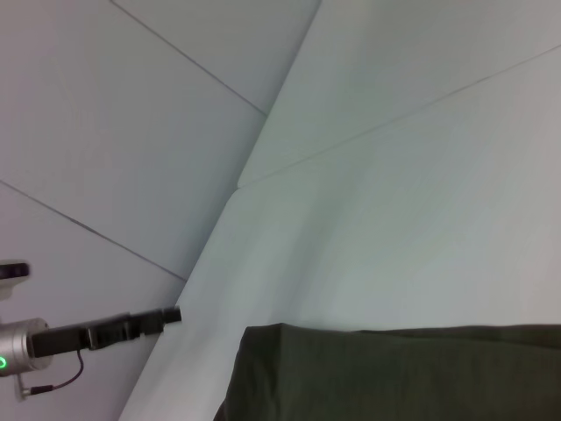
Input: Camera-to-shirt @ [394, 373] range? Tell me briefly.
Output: The depth is 416 mm.
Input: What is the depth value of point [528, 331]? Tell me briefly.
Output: It's roughly 343 mm from the lens.
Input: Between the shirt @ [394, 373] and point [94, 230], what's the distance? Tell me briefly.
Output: They're about 726 mm apart.
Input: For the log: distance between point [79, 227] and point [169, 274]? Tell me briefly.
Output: That's roughly 190 mm.
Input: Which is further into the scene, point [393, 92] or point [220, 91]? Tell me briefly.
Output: Point [220, 91], I'd say.
